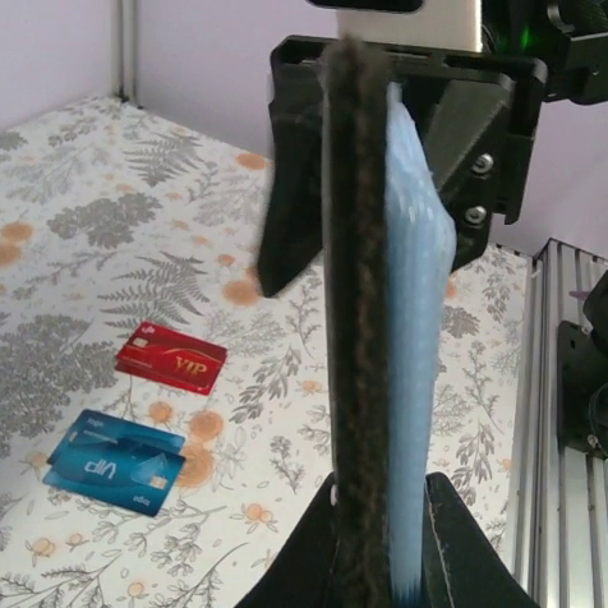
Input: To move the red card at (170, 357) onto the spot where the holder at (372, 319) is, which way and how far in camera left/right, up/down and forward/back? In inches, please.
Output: 7.5 inches to the right, 1.8 inches up and 17.8 inches back
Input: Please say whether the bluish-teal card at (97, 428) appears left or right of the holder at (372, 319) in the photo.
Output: left
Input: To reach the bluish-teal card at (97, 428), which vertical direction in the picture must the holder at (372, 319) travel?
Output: down
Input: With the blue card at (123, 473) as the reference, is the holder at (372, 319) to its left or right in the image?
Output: right
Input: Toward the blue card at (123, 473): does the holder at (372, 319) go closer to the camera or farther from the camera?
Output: farther
